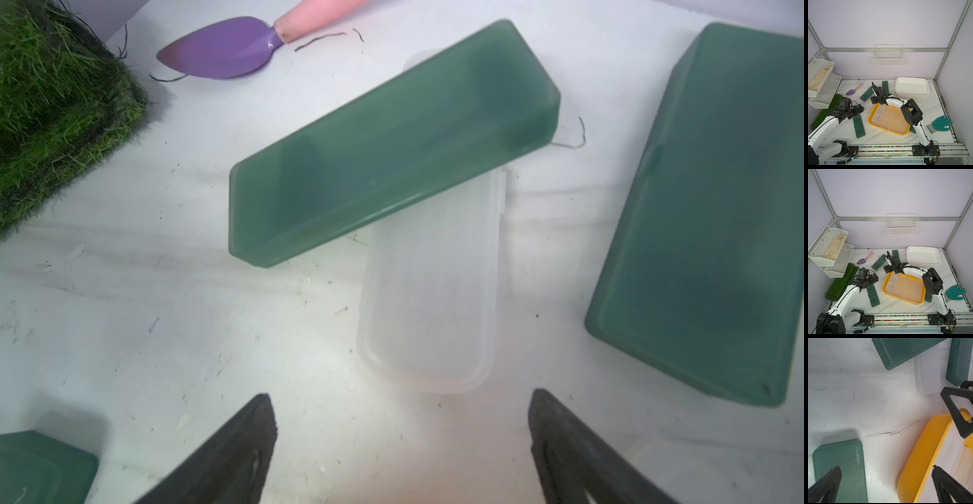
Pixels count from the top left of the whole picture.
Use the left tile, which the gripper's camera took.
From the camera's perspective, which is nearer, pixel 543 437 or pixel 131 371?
pixel 543 437

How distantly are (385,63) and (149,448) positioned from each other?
0.982 ft

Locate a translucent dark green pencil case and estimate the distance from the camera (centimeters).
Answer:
(391, 142), 15.6 centimeters

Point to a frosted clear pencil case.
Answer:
(430, 296)

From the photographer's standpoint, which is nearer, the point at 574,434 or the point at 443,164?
the point at 574,434

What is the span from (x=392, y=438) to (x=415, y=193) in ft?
0.41

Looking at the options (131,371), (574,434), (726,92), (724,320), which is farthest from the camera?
(131,371)

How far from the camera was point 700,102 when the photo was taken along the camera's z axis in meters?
0.16

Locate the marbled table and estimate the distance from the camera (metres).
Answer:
(174, 304), 0.197 metres

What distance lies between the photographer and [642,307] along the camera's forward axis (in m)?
0.14

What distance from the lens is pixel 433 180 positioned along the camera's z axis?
0.496 ft

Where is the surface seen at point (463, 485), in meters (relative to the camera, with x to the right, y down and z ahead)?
(0.034, 0.113, 0.143)

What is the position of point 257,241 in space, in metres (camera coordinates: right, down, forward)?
(-0.082, -0.002, 0.166)

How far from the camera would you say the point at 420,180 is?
0.15 metres

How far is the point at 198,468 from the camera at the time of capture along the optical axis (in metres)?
0.07

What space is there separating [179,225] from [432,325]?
8.00 inches

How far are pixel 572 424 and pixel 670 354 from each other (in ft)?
0.31

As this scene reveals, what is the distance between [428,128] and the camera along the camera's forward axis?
0.510 ft

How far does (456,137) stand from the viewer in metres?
0.15

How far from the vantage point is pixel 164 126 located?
25.3 cm
